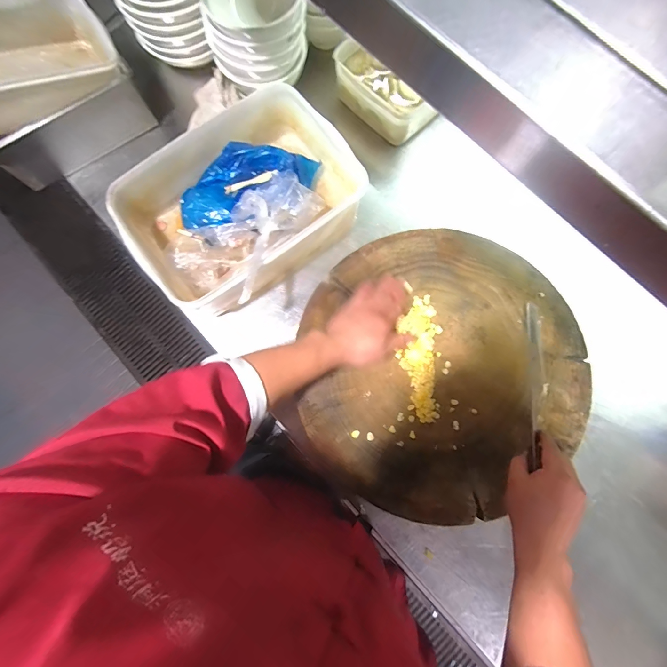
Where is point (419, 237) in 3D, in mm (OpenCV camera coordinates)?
(147, -164, 617)

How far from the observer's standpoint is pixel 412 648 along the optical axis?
350 mm

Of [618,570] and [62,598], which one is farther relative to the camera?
[618,570]

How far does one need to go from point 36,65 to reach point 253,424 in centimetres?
79.0

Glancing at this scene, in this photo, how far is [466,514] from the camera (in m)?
0.52

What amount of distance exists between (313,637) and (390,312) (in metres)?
0.41

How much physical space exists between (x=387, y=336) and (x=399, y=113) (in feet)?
1.43

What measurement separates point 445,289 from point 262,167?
1.255 feet

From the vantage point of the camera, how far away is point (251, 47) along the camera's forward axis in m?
0.62

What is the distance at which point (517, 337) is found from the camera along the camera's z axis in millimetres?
589

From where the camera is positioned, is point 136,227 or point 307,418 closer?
point 307,418

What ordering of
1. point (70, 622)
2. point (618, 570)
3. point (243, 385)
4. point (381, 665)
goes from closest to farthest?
point (70, 622)
point (381, 665)
point (243, 385)
point (618, 570)

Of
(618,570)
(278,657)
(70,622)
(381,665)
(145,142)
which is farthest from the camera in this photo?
(145,142)

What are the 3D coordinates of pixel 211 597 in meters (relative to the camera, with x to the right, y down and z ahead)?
(-0.080, 0.172, 0.236)

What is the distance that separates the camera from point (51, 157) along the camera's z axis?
673 millimetres

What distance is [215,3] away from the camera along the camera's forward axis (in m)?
0.61

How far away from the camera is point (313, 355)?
0.49 m

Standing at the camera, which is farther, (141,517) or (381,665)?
(381,665)

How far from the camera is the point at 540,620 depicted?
1.212 feet

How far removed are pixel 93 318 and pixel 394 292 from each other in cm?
144.2

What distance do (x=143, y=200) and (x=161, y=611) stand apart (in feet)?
2.08

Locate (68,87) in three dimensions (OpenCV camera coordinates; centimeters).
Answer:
(-44.5, -41.3, 60.9)

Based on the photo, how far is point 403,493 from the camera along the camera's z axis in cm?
52.6
